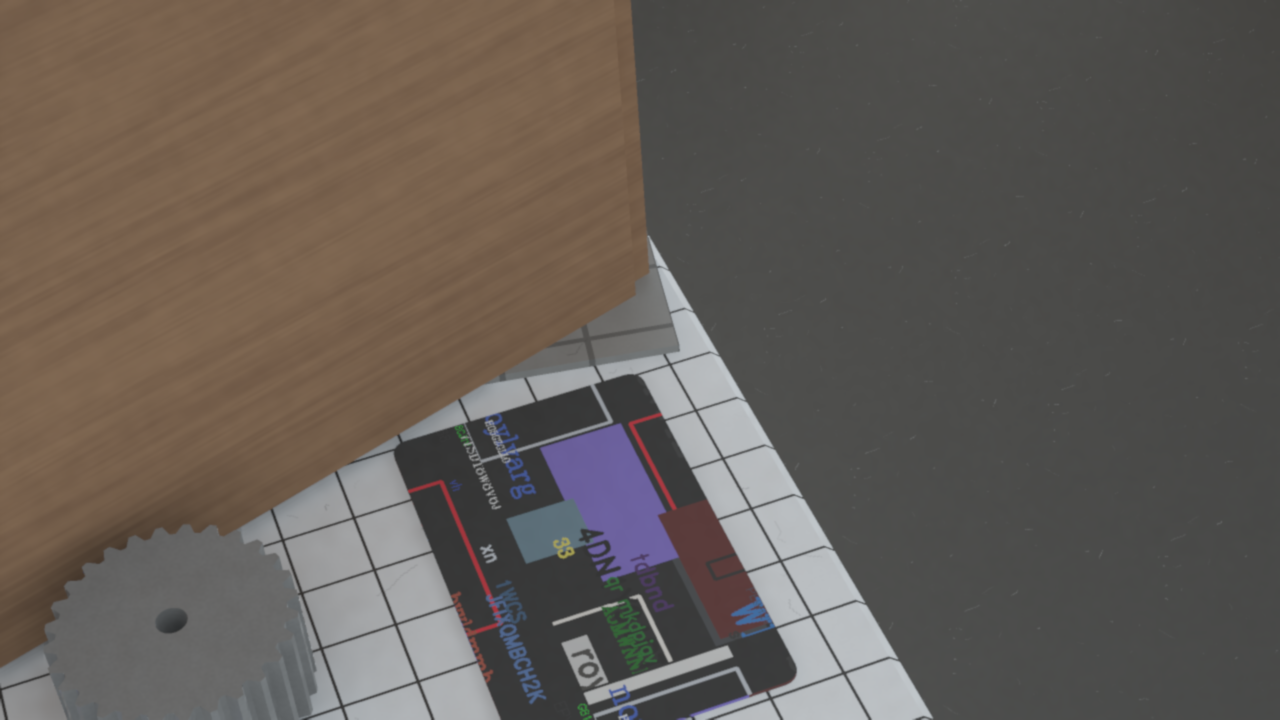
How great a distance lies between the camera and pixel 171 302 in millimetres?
404

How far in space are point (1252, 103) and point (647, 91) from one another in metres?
0.531

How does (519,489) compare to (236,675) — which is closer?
(236,675)

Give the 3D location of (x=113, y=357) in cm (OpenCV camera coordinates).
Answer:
(-9.3, 0.0, 40.3)

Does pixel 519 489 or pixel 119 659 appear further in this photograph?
pixel 519 489

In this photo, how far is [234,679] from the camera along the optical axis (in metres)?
0.396

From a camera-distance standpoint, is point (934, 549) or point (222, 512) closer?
point (222, 512)

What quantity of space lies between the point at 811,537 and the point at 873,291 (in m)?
1.421

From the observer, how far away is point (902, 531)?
65.68 inches

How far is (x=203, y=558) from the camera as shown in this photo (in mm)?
416

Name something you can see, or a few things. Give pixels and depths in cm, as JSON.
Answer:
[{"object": "gear", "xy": [182, 633], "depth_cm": 40.4}]

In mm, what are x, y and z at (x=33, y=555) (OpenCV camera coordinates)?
(-111, 36, 416)

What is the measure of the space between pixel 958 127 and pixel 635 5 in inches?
13.62

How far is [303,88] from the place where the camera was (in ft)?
1.303

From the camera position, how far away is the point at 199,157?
39.0cm

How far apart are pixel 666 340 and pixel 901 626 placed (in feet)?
3.796

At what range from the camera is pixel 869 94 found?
6.664 ft

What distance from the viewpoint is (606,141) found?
1.497 feet
